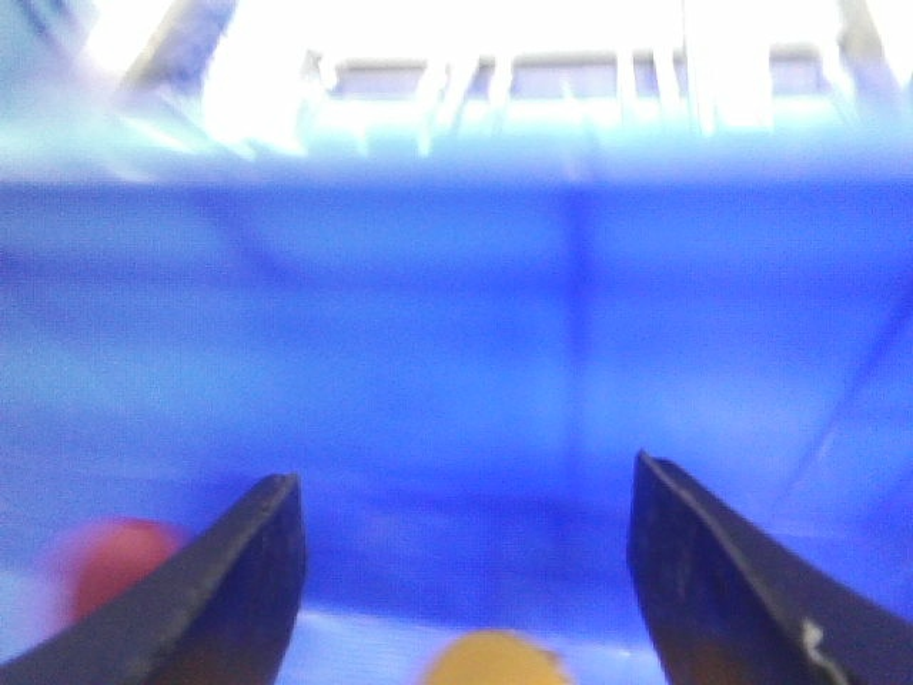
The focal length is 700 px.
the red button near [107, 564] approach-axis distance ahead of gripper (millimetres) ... 60
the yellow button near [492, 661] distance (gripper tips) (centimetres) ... 7
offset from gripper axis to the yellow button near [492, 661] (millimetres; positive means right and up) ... [7, -60]
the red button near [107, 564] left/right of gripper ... left
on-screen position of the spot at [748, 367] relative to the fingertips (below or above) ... above
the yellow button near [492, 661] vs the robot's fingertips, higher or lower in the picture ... lower
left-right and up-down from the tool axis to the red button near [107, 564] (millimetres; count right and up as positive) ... [-96, -57]
